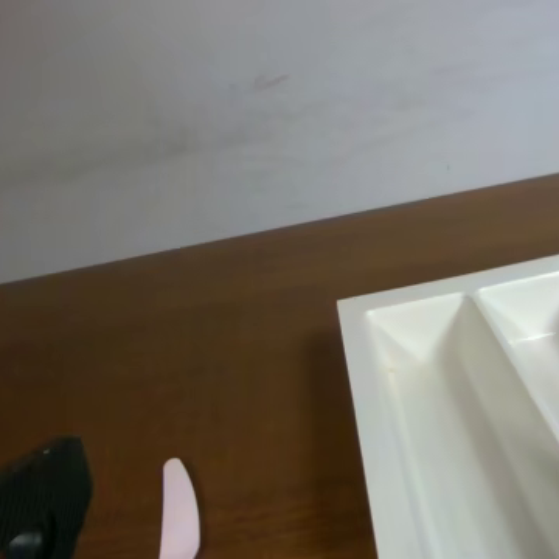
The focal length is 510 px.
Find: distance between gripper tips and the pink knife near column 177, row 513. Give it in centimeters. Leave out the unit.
23.8

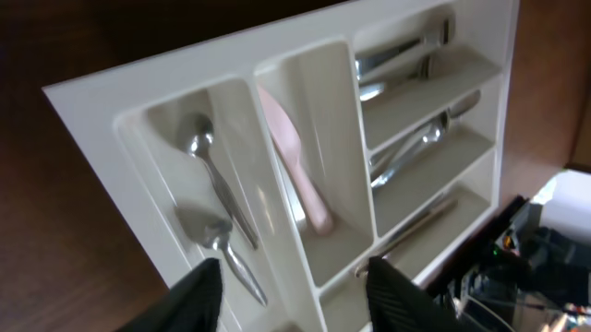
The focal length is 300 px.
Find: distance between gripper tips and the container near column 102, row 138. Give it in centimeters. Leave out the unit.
11.4

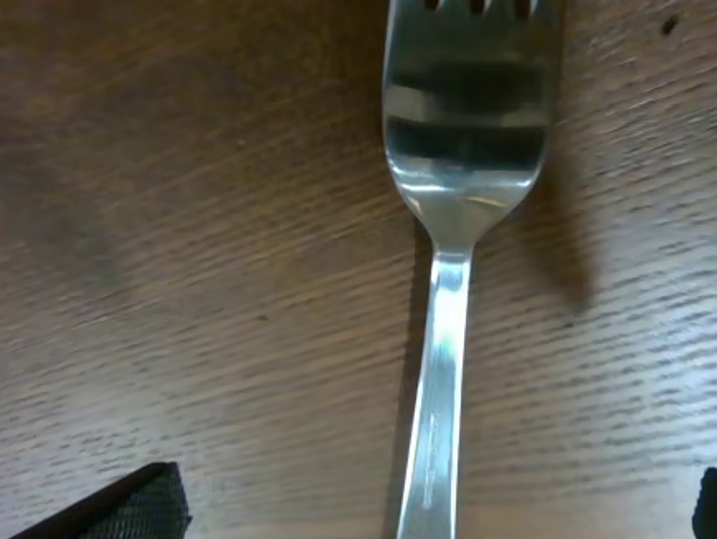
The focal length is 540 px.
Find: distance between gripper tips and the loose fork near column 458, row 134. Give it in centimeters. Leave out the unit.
6.1

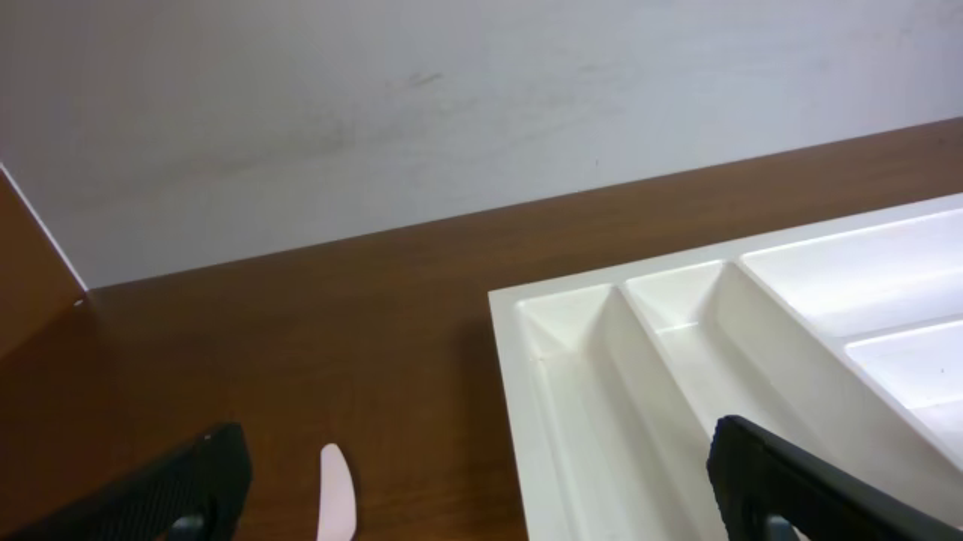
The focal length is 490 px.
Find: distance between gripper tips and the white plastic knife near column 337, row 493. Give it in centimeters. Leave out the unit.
23.8

